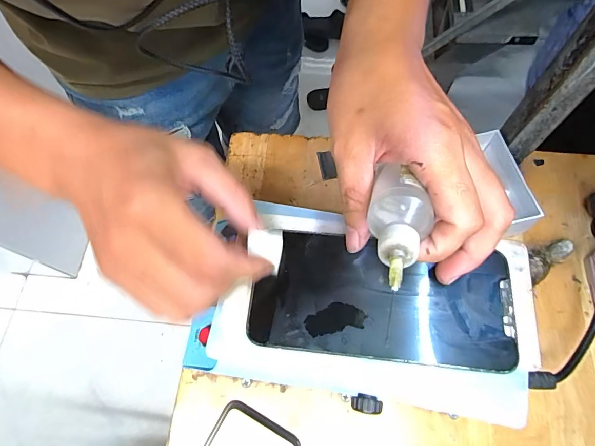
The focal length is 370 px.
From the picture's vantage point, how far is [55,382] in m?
1.00

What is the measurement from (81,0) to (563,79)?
375mm

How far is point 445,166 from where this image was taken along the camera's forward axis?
0.19 m

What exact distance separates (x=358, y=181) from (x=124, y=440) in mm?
999

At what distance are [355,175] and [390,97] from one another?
0.155ft

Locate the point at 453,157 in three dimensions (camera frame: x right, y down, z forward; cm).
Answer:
(7.9, -3.3, 18.7)

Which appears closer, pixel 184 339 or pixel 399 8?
pixel 399 8

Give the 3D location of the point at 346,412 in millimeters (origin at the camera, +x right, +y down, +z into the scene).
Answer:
(43, 166, 323)

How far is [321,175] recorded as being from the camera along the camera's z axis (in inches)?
16.55

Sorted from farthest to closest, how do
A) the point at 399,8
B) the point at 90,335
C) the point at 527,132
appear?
the point at 90,335
the point at 527,132
the point at 399,8

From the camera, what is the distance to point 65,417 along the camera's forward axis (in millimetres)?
954

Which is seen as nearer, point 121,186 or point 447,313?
point 121,186

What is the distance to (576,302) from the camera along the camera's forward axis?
350 mm

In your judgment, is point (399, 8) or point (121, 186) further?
point (399, 8)

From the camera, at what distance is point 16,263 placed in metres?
1.17

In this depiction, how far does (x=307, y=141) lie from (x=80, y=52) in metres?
0.26

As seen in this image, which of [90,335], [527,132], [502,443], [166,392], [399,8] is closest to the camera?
[399,8]

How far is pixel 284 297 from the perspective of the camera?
0.23 metres

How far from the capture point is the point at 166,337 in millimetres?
1018

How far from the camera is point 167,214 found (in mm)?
183

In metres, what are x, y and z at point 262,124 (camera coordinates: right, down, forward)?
(-0.065, -0.185, 0.693)

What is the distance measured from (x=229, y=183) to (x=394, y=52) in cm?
12.1

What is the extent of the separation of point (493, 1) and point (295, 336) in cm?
96.6
